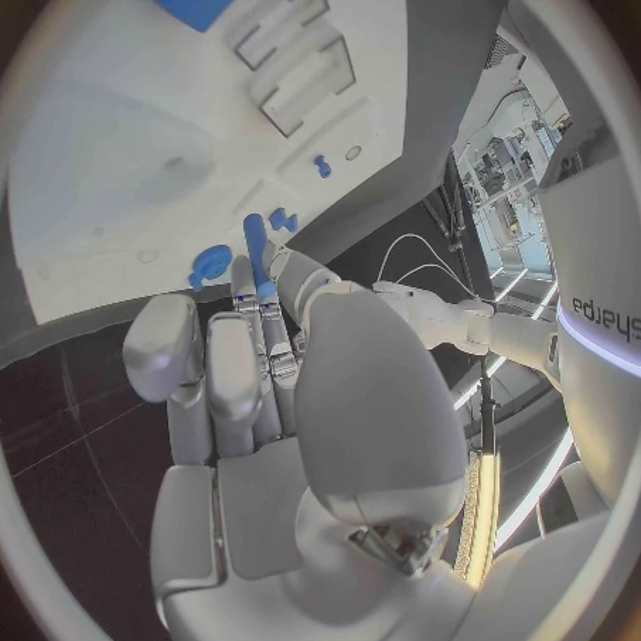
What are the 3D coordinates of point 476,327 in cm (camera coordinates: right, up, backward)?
(40.0, -1.4, -39.7)

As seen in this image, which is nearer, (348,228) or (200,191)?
(200,191)

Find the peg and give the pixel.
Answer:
(253, 246)

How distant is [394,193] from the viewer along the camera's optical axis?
1.389 ft

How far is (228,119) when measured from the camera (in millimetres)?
100

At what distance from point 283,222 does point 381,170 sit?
0.641ft

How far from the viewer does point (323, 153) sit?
0.611ft

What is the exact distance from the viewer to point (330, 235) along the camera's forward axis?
1.609ft

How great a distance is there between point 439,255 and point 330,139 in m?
0.643

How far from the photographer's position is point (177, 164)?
10.1 centimetres

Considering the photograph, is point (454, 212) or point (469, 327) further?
point (454, 212)

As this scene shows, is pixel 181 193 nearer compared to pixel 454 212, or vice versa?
pixel 181 193

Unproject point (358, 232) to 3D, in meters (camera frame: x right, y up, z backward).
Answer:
(0.127, 0.233, -0.604)

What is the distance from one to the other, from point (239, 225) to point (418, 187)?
0.492 meters

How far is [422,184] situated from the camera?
17.78 inches

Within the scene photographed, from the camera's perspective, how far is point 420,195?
54.9 centimetres

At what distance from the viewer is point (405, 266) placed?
0.677 metres

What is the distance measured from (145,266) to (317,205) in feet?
0.874
